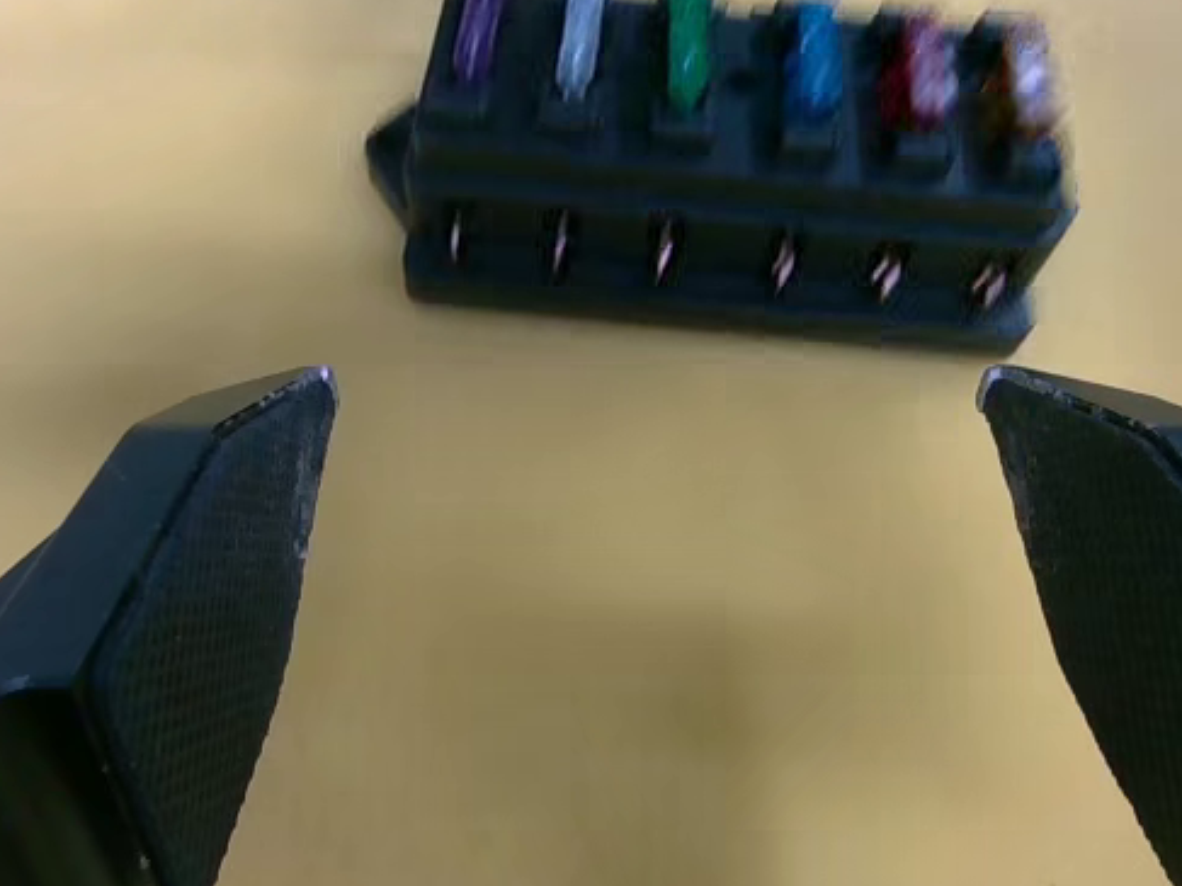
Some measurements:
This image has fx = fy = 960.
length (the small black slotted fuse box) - 4.0 in
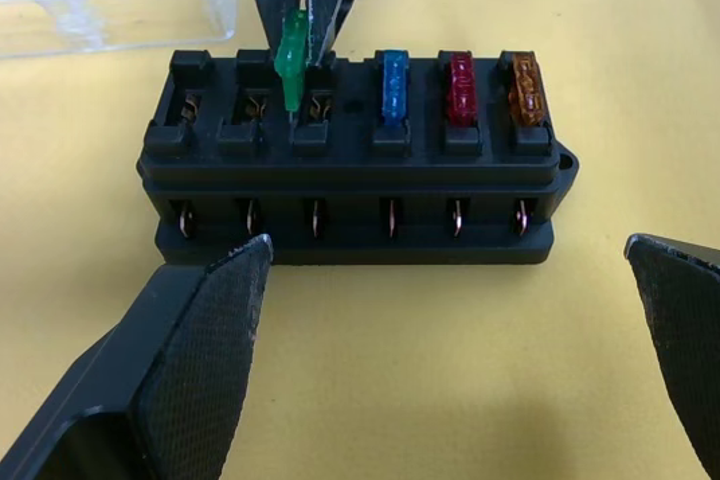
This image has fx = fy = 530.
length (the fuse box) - 4.1 in
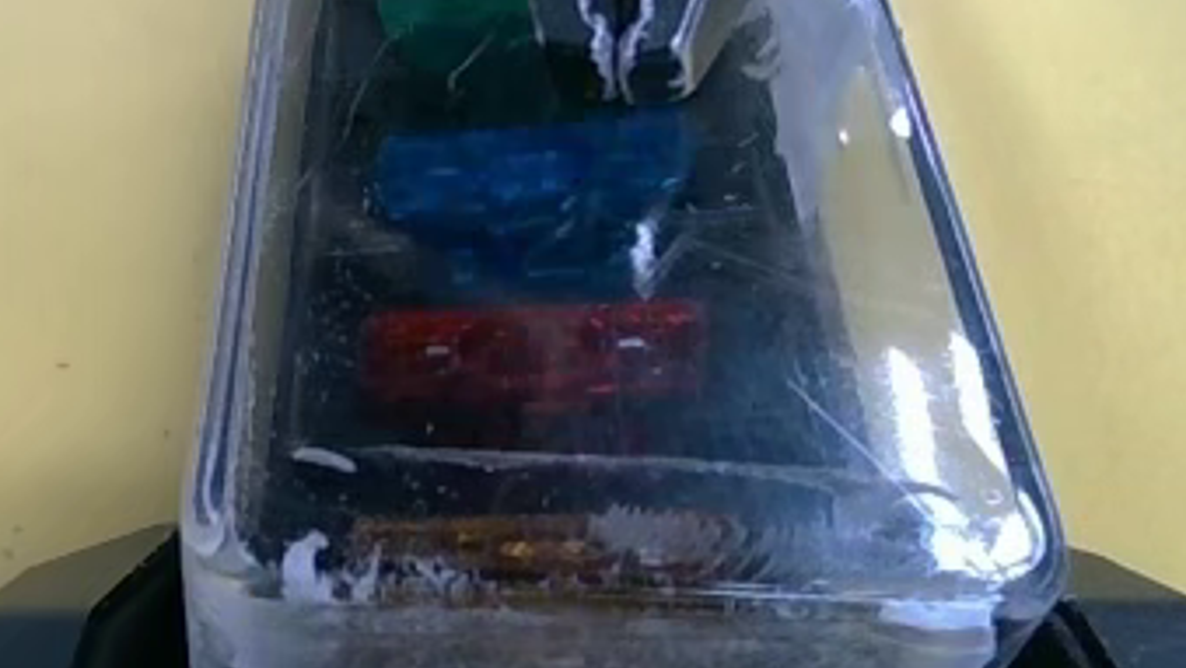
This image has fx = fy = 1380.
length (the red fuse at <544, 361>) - 0.7 in
